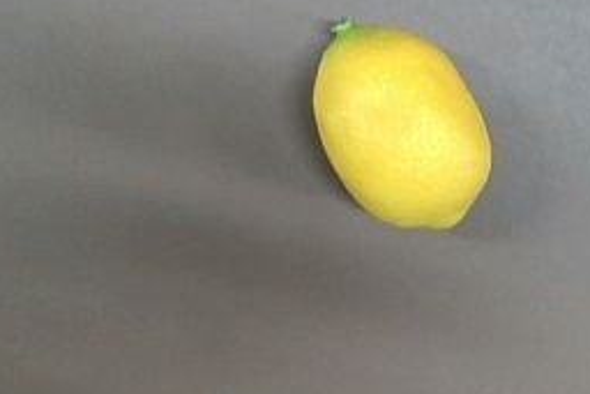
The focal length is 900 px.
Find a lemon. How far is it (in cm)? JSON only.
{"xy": [406, 141], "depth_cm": 34.1}
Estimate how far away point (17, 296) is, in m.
0.407
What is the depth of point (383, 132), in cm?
34.1
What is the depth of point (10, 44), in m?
0.390
